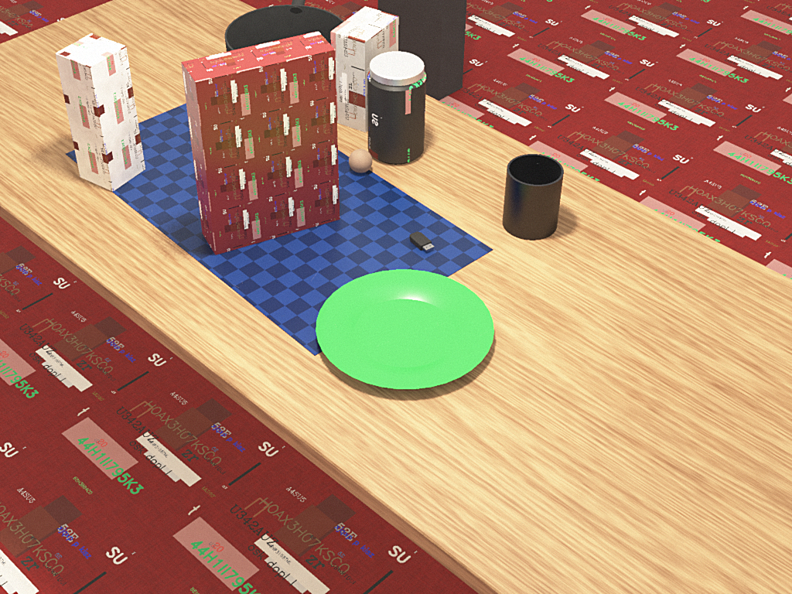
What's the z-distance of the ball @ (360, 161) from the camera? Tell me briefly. It's roughly 5.8ft from the lens.
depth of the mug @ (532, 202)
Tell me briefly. Approximately 5.3ft.
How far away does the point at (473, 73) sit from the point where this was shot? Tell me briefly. It's about 10.7ft away.
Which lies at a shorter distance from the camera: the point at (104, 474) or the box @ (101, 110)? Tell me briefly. Closer: the box @ (101, 110)
